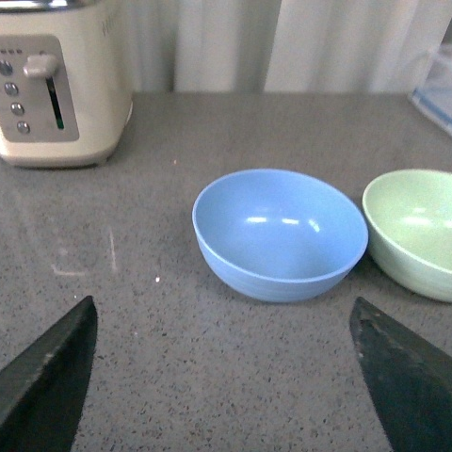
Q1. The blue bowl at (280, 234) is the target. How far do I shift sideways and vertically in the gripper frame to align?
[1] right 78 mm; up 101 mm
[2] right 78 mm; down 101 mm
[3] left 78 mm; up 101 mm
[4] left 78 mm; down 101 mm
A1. [2] right 78 mm; down 101 mm

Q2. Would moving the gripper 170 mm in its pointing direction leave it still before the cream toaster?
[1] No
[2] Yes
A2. [2] Yes

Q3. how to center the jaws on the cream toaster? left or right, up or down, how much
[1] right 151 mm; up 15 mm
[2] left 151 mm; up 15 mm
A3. [2] left 151 mm; up 15 mm

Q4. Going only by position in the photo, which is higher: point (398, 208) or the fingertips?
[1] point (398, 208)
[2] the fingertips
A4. [1] point (398, 208)

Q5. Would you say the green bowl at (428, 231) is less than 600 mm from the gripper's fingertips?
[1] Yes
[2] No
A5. [1] Yes

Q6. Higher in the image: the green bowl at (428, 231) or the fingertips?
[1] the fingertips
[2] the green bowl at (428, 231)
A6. [2] the green bowl at (428, 231)

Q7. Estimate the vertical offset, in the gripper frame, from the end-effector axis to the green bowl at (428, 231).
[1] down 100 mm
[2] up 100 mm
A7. [1] down 100 mm

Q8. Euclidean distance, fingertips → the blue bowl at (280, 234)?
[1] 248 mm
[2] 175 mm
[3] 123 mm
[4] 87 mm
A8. [1] 248 mm

